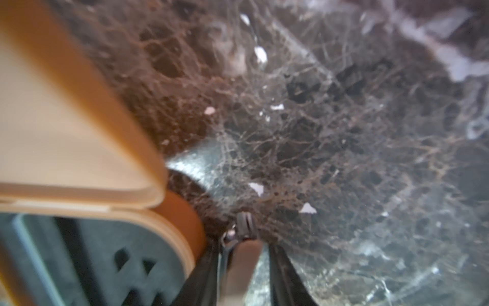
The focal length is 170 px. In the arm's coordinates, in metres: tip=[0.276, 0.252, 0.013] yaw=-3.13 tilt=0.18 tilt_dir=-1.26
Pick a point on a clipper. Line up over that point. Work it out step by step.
Clipper: at (239, 265)
Spot straight below the gripper: (243, 255)
Error right in the image ~ -0.002 m
Error up in the image ~ 0.007 m (measured in the arm's xy plane; from this camera angle, the point appears below the landing spot)
Image right, in the arm's axes = (cos(yaw), sin(yaw)) = (cos(-3.13), sin(-3.13)) = (-1.000, -0.012)
Image up, in the arm's axes = (-sin(yaw), cos(yaw)) = (0.012, -1.000)
Move = error right * image right + error up * image up = -0.002 * (-1.000, -0.012) + 0.007 * (0.012, -1.000) = (0.002, -0.007) m
Goal = tip + move = (0.276, 0.252) + (0.002, -0.007) = (0.278, 0.245) m
Distance to move = sqrt(0.002**2 + (-0.007)**2) = 0.007 m
Lined up already (within 0.02 m)? 0.007 < 0.02, so yes
